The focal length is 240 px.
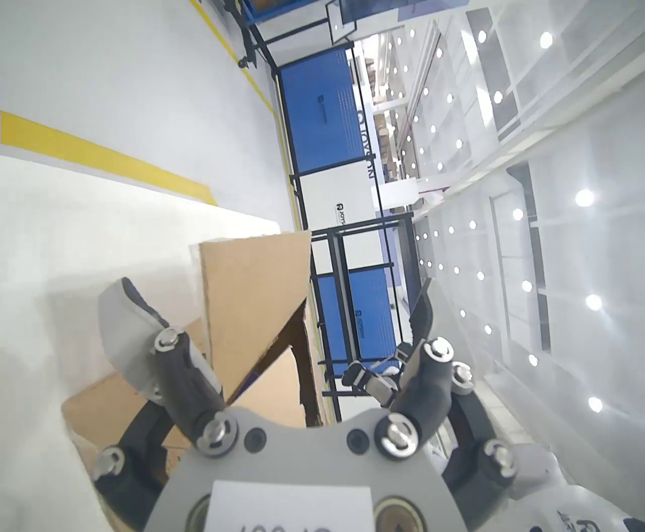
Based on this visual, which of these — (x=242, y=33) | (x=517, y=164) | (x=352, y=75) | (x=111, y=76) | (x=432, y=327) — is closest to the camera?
(x=432, y=327)

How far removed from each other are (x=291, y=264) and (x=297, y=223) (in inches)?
122.48

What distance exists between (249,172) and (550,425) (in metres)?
5.762

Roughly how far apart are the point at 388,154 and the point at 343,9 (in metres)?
3.638

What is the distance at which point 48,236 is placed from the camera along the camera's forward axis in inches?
8.11

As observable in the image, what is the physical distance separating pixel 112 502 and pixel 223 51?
2.760 meters

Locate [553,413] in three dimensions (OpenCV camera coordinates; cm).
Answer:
(408.0, 237.8, 363.3)

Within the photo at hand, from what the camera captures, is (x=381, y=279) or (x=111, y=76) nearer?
(x=111, y=76)

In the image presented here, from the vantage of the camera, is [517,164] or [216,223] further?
[517,164]

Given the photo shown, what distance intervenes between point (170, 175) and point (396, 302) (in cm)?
281.8

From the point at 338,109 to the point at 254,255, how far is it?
3569mm

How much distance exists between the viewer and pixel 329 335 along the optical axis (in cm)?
346.0

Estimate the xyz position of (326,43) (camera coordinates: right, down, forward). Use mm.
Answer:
(225, -2863, 2890)

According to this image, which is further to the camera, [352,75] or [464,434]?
[352,75]

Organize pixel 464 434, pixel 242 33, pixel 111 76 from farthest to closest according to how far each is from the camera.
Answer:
1. pixel 242 33
2. pixel 111 76
3. pixel 464 434

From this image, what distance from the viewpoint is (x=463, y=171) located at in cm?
444.4

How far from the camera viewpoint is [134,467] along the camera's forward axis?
6.2 centimetres

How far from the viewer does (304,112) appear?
315.0cm

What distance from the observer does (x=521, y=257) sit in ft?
13.022

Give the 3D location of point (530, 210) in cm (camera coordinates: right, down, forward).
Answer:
(357.2, -95.8, 368.7)

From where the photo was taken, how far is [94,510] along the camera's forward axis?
0.650ft

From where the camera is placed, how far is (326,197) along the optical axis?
10.793 ft

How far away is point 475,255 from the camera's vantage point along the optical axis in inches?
194.58
